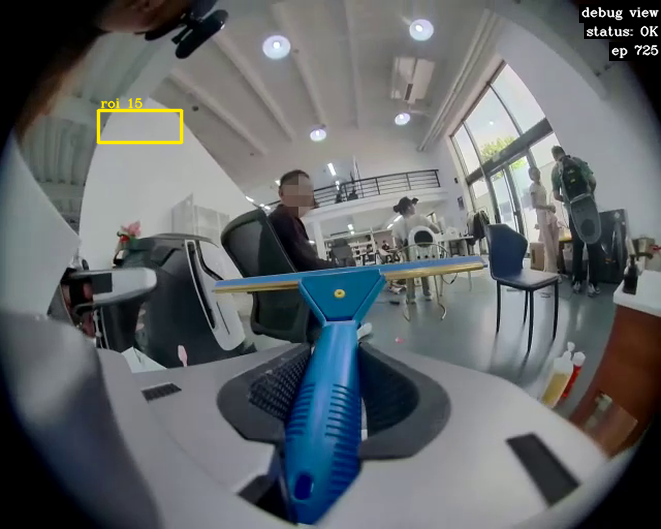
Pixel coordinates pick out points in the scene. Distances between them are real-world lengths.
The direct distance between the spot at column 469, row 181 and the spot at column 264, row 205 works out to 8.42 m.
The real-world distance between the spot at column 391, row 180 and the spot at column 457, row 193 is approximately 2.61 m.
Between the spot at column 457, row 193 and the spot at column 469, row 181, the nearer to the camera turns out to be the spot at column 469, row 181.
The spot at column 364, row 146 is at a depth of 5.54 m.
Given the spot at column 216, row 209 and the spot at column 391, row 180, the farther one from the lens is the spot at column 391, row 180.
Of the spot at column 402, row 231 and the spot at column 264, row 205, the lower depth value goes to the spot at column 402, row 231.
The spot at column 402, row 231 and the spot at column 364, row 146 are 6.12 m apart.
